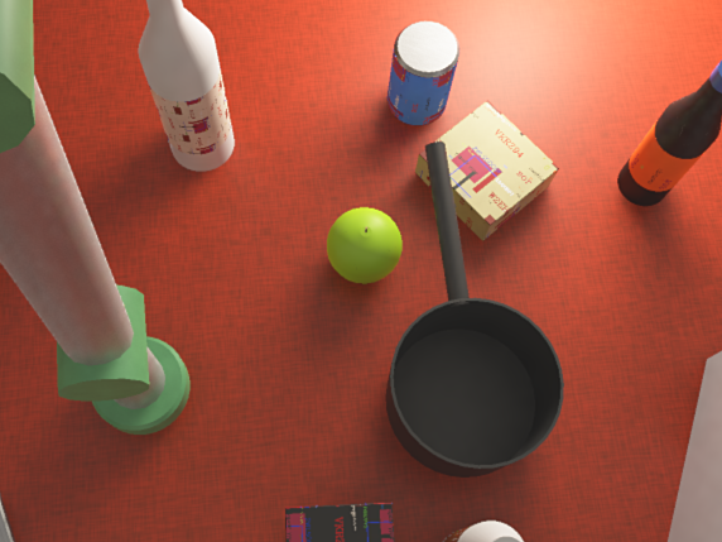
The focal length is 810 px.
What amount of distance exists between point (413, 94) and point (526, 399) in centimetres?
36.6

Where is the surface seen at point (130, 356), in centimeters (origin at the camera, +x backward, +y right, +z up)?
(-67.8, -19.4, -7.2)

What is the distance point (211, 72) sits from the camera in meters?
0.82

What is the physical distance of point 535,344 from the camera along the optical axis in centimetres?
83.9

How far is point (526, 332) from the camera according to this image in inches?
33.07

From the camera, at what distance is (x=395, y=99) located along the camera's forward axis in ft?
3.18

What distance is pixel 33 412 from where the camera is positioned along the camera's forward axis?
0.86m

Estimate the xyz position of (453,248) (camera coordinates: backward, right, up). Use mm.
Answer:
(-833, 95, 23)

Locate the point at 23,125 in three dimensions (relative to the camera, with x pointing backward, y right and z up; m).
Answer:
(-0.308, -0.129, 0.055)

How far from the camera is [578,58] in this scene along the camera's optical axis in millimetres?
1048

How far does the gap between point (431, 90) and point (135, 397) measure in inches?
18.35

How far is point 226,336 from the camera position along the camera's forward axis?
0.90 m

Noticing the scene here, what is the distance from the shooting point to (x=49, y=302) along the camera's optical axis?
517 mm

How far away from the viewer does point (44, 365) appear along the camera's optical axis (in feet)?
2.87
